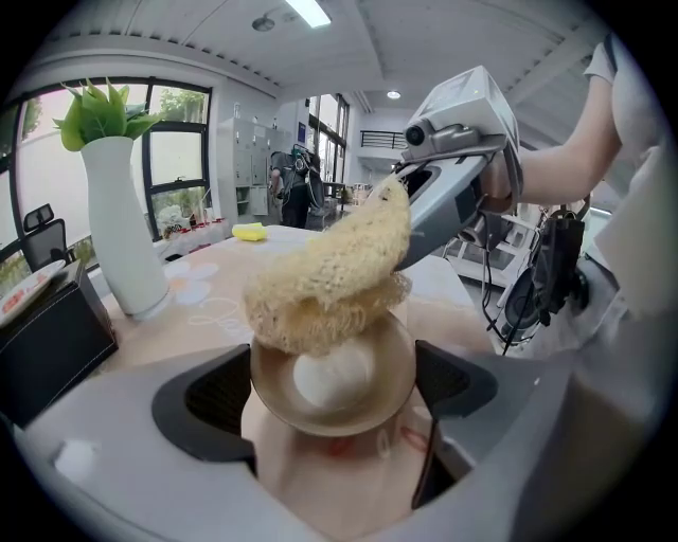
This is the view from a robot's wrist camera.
Prompt: what depth is the surface at x=412, y=305 at
Measure in m. Format: JSON
Response: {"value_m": 0.22}

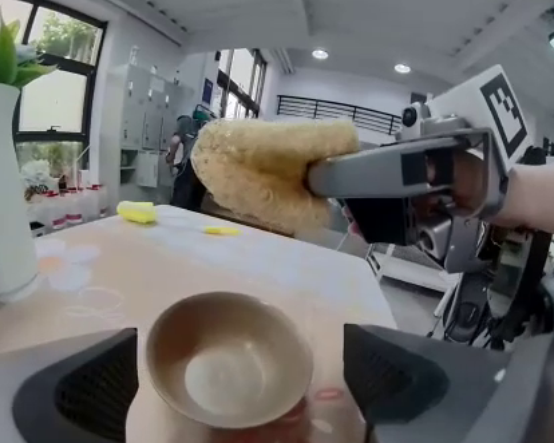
Prompt: what depth is the brown bowl at pixel x=228, y=360 at
Measure in m. Format: JSON
Response: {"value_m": 0.15}

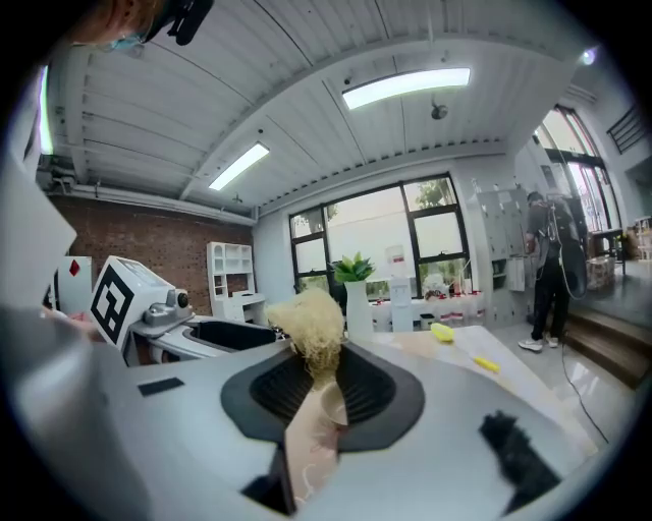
Prompt: what depth is the surface at x=382, y=314 at
Measure in m. Format: JSON
Response: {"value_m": 2.24}

